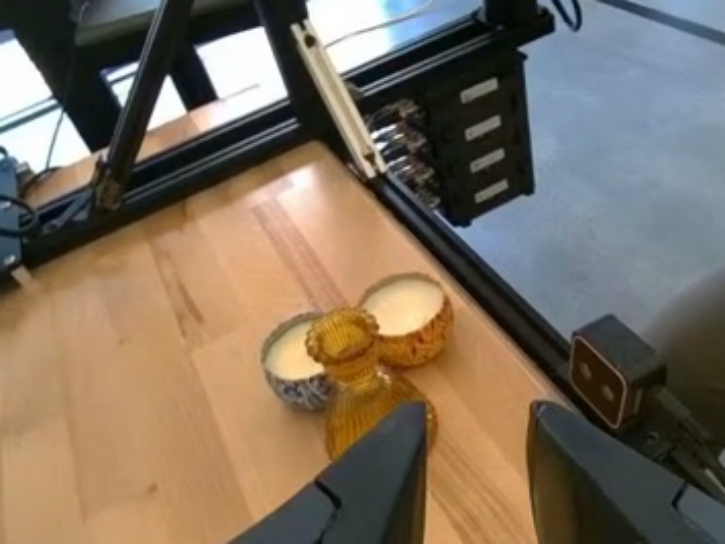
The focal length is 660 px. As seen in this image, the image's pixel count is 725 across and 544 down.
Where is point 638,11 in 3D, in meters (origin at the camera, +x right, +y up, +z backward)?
(1.105, 1.038, -2.609)

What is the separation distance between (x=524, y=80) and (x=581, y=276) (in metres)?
0.960

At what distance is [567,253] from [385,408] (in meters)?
1.404

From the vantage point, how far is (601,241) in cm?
166.0

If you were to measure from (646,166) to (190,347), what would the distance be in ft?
5.527

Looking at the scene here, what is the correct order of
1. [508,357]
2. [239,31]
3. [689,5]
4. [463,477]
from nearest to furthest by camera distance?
[463,477], [508,357], [239,31], [689,5]

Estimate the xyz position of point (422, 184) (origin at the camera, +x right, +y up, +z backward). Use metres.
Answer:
(0.070, 0.098, -0.756)

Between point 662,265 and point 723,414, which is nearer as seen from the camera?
point 723,414

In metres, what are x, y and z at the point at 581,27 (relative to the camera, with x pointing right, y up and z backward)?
(0.870, 0.963, -2.602)

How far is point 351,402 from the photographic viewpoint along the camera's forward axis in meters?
0.357

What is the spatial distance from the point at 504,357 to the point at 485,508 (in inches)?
4.13

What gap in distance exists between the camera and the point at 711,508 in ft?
0.210

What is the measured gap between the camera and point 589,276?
1582mm

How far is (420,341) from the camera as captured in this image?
0.407m

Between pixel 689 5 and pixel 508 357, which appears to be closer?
pixel 508 357

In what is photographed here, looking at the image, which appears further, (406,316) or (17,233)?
(17,233)

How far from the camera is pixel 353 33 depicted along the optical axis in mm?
2862

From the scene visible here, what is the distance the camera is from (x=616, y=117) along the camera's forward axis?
6.809 feet

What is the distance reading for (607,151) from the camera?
76.51 inches

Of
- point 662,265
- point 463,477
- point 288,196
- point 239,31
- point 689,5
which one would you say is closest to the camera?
point 463,477

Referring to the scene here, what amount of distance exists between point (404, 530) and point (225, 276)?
49.1cm

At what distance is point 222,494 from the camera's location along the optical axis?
39.3 cm
